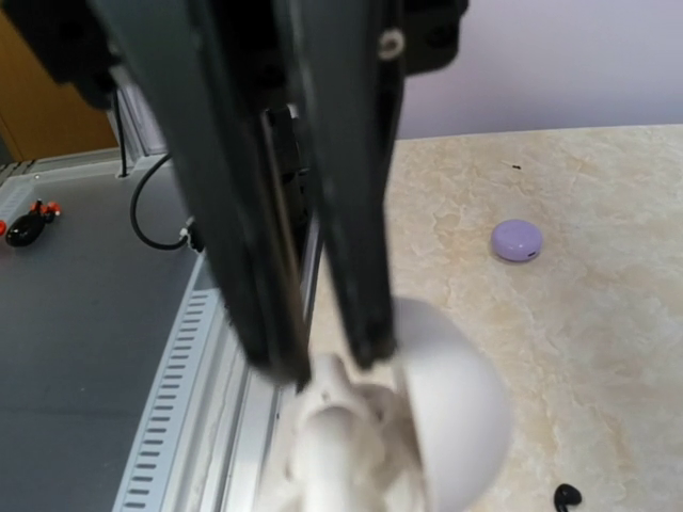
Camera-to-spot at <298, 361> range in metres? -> 0.073 meters from the camera.
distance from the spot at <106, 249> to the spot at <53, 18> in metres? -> Looks like 0.566 meters.
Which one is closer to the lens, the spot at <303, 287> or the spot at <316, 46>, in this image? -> It's the spot at <316, 46>.
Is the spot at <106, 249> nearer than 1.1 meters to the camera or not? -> yes
